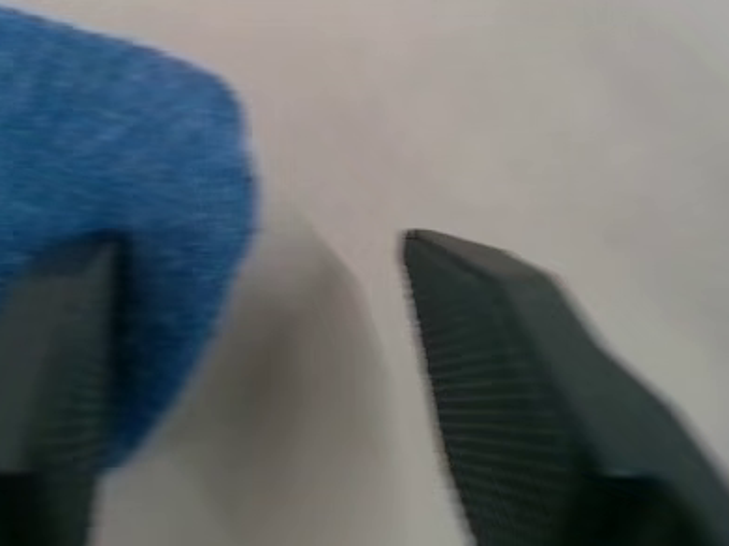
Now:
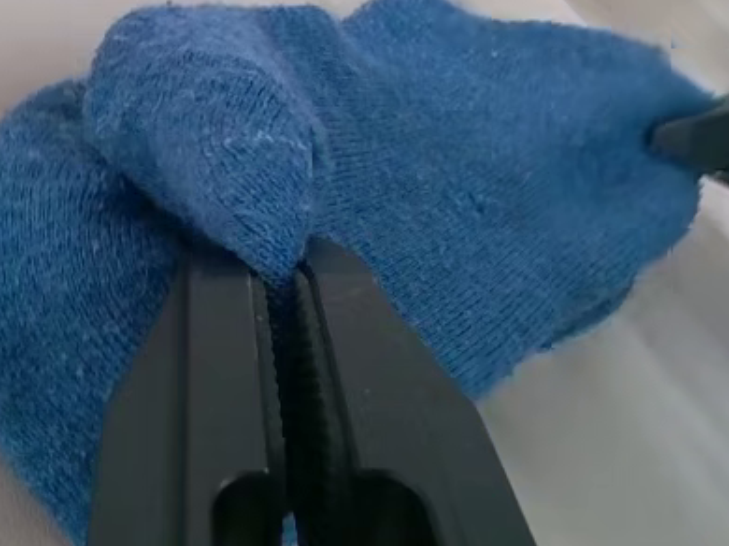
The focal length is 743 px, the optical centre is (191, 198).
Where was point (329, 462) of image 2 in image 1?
on the gripper
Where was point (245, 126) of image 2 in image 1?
moved
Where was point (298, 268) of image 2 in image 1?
out of view
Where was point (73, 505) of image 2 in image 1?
out of view
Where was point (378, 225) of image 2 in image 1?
out of view
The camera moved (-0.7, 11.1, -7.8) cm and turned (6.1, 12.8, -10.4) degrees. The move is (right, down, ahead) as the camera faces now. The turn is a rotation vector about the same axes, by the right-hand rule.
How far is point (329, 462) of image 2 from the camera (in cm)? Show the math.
Match in image 1: it moves with the camera, so can't triangulate
Estimated depth ~ 6.3 cm
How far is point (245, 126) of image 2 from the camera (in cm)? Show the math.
Match in image 1: it moved, so can't triangulate
Estimated depth ~ 8.9 cm
